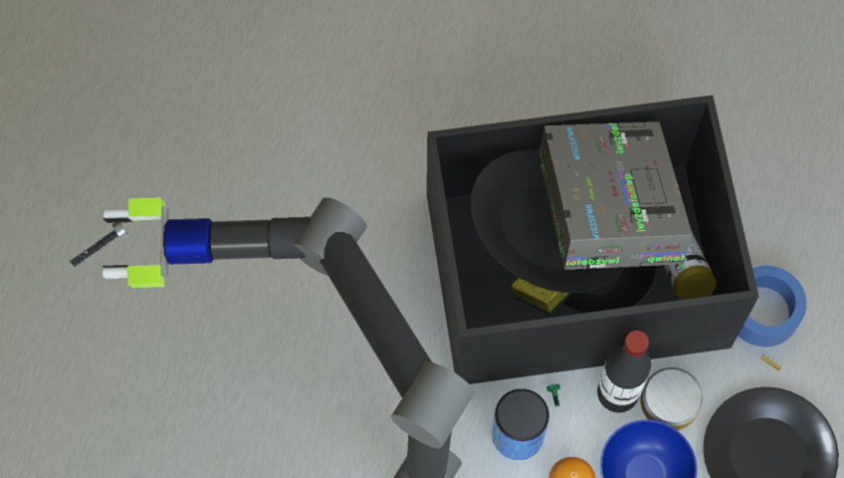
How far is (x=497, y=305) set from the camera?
2.534 metres

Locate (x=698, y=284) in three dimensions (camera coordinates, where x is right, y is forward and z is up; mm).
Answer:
(382, 2413, -63)

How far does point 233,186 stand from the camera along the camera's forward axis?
2605 millimetres

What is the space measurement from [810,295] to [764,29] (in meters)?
0.439

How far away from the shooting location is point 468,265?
255.7cm

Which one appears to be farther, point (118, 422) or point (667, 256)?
point (118, 422)

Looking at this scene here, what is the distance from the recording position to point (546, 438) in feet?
8.084

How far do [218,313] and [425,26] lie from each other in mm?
558

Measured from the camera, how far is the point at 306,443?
2460 millimetres

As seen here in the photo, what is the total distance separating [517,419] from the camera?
7.744ft

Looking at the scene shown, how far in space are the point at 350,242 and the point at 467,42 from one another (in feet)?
2.218

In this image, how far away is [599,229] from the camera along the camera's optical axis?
227.6cm

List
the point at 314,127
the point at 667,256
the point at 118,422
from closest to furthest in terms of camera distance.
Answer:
1. the point at 667,256
2. the point at 118,422
3. the point at 314,127

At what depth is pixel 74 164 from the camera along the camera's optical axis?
8.587 ft

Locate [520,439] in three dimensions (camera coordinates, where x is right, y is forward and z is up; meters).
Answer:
(0.132, 2.352, -0.270)

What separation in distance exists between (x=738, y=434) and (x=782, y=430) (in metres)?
0.064
